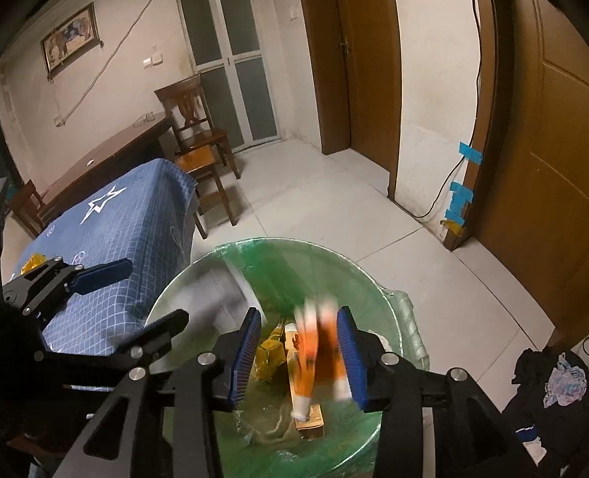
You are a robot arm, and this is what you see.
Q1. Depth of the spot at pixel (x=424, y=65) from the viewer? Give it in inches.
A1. 27.3 in.

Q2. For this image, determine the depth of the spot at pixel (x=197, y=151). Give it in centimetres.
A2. Roughly 141.2 cm.

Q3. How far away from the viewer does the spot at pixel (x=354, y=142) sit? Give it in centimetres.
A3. Roughly 188.8 cm.

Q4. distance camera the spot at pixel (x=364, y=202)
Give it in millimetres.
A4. 1397 mm from the camera.

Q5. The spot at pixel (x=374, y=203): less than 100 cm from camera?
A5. nope

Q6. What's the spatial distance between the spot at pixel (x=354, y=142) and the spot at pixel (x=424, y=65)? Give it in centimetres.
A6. approx 119.9 cm

